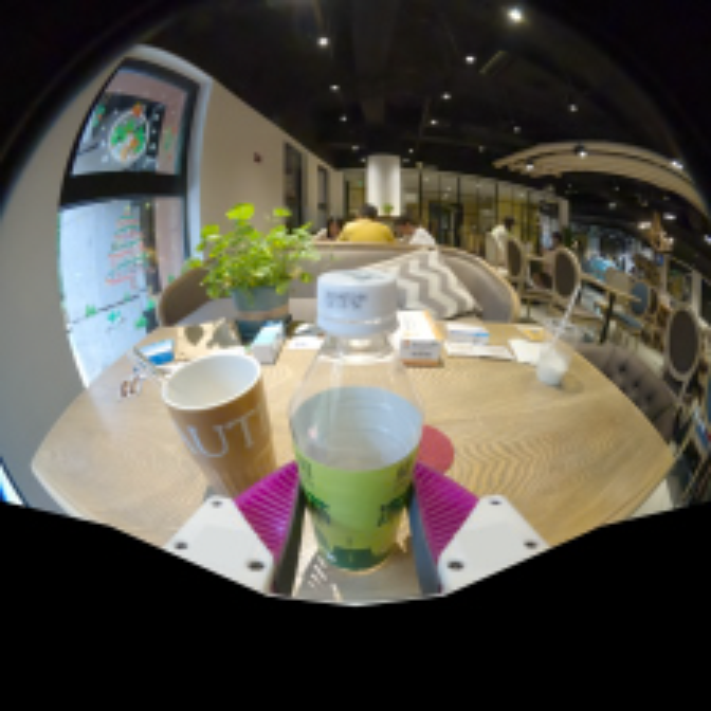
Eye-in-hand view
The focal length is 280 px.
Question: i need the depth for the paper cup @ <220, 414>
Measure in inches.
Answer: It's roughly 6.9 inches from the lens.

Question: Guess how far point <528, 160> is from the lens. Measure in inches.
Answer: 138.6 inches or so.

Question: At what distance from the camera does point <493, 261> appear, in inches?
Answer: That's 137.2 inches.

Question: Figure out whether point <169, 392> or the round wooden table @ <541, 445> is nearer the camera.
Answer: Point <169, 392> sits closer.

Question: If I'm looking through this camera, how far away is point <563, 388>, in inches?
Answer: Roughly 15.9 inches from the viewpoint.

